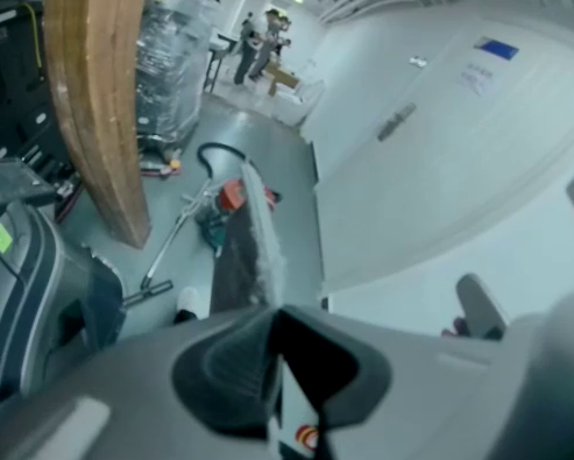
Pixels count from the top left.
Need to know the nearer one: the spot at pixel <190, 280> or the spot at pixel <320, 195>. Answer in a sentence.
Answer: Between the spot at pixel <190, 280> and the spot at pixel <320, 195>, the one that comes first in depth is the spot at pixel <190, 280>.
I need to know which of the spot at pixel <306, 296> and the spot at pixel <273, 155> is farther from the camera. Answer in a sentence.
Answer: Between the spot at pixel <306, 296> and the spot at pixel <273, 155>, the greater distance from the camera belongs to the spot at pixel <273, 155>.
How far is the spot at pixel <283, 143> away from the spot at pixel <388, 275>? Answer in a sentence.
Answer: Measured point to point, the spot at pixel <283, 143> and the spot at pixel <388, 275> are 181 centimeters apart.
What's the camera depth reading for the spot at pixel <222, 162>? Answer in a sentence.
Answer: The spot at pixel <222, 162> has a depth from the camera of 133 centimeters.
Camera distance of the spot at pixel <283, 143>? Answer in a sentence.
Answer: The estimated depth of the spot at pixel <283, 143> from the camera is 198 centimeters.
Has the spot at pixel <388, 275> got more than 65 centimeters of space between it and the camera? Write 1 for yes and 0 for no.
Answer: 1
